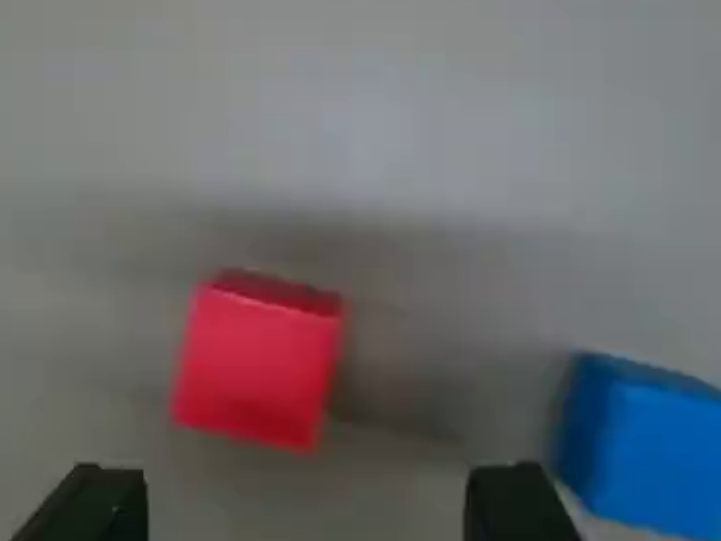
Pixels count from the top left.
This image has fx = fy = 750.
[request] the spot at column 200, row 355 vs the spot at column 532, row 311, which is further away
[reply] spot at column 532, row 311
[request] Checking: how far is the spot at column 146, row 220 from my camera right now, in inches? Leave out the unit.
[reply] 11.6
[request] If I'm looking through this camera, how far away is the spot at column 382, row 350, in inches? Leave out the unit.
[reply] 11.8
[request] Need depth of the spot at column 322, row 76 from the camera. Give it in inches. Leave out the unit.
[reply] 11.3
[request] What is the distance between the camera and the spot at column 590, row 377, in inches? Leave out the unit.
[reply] 11.1
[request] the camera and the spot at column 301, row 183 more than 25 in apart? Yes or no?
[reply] no
